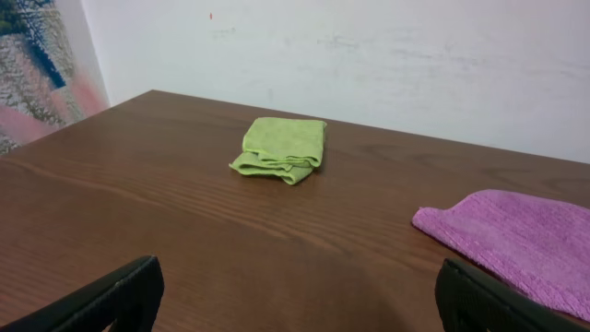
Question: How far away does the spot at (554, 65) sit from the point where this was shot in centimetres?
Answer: about 49.6 cm

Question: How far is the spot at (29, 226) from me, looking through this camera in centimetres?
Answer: about 32.9 cm

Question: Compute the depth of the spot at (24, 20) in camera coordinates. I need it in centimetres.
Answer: about 61.3 cm

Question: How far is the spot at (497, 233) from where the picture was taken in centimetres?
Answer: about 35.9 cm

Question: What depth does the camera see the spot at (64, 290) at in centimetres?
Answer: about 26.7 cm

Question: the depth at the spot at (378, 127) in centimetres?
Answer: about 63.3 cm

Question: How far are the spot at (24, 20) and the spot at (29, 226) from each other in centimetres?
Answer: about 53.5 cm

